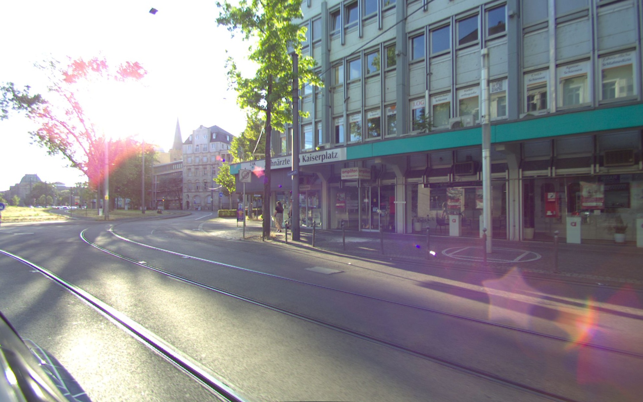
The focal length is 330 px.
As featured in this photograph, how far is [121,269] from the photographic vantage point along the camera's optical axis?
353 inches

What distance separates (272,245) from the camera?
1513 cm

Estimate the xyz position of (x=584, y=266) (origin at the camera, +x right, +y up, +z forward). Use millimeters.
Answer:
(7030, -1695, 8759)

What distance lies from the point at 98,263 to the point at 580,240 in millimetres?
15476

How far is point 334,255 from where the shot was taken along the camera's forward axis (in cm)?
1201

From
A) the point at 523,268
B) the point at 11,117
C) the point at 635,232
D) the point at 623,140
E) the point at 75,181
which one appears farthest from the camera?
the point at 75,181

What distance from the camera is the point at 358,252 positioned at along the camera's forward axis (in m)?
12.7

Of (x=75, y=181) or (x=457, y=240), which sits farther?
(x=75, y=181)

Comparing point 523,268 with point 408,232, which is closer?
point 523,268

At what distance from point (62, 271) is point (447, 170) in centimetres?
1391

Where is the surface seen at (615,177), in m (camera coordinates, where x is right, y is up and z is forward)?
(9.42, 0.69, 10.54)

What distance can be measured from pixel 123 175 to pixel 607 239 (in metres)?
57.7

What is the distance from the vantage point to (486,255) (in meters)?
9.85

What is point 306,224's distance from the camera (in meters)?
19.7

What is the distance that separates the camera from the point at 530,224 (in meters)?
13.2

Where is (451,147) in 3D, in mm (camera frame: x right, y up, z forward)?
(4672, 1774, 11587)

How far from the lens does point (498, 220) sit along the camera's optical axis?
1880 centimetres

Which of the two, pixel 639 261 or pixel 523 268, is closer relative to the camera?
pixel 523 268

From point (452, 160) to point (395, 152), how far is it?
9.92 feet

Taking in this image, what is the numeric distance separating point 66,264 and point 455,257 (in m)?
11.7

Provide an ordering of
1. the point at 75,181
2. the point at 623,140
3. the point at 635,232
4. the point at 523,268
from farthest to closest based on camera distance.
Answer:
the point at 75,181, the point at 635,232, the point at 623,140, the point at 523,268

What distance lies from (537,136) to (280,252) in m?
9.47

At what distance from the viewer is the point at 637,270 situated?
808cm
